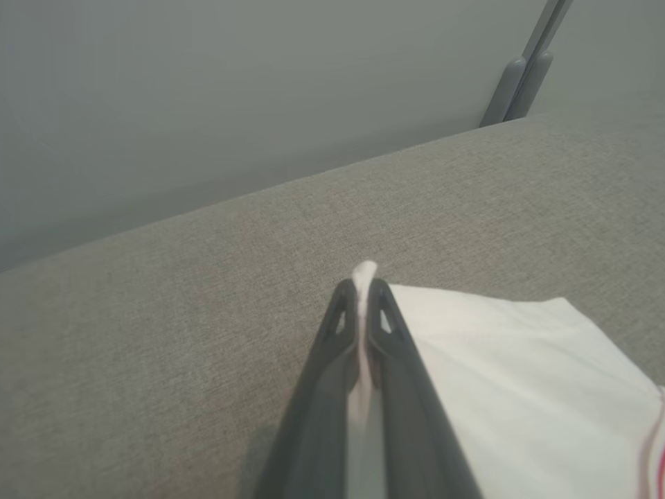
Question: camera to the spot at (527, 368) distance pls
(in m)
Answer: 0.137m

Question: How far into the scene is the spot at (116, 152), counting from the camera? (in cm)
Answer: 43.1cm

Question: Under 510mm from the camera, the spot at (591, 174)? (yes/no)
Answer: yes

